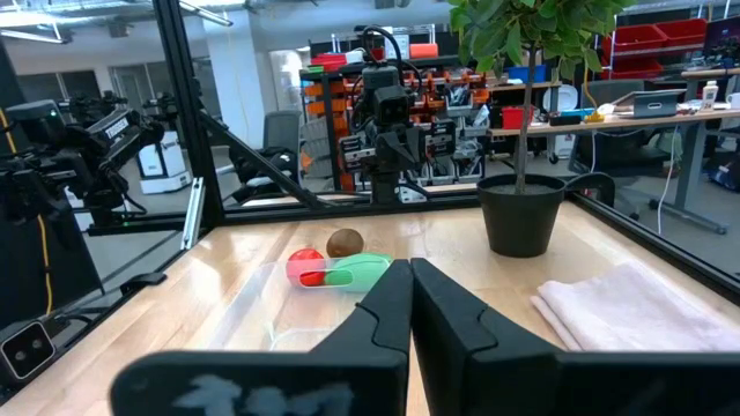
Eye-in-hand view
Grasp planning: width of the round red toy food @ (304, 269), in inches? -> Maybe 2.0in.
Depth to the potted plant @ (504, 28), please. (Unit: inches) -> I'd estimate 15.6in.
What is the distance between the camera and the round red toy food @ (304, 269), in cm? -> Looks like 48.3cm.
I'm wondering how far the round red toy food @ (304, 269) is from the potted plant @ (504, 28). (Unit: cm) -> The distance is about 36.5cm.
